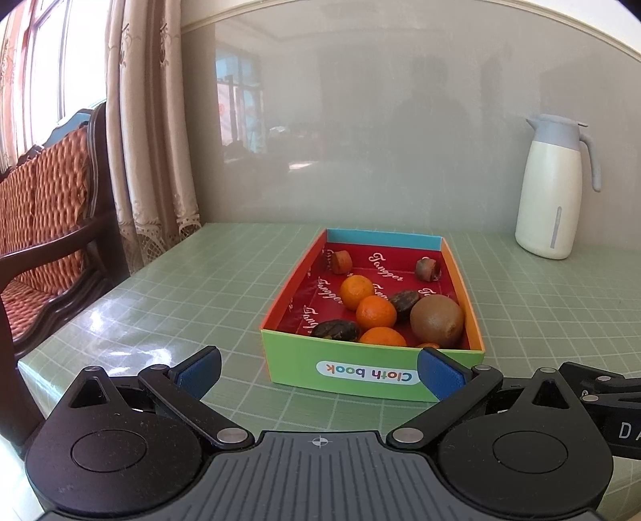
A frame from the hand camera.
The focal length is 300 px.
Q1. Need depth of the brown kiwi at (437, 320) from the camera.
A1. 24 cm

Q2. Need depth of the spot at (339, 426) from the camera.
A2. 20 cm

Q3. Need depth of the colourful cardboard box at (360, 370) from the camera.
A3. 21 cm

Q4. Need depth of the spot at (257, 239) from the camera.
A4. 55 cm

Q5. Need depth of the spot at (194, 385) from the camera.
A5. 10 cm

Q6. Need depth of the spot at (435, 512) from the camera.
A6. 4 cm

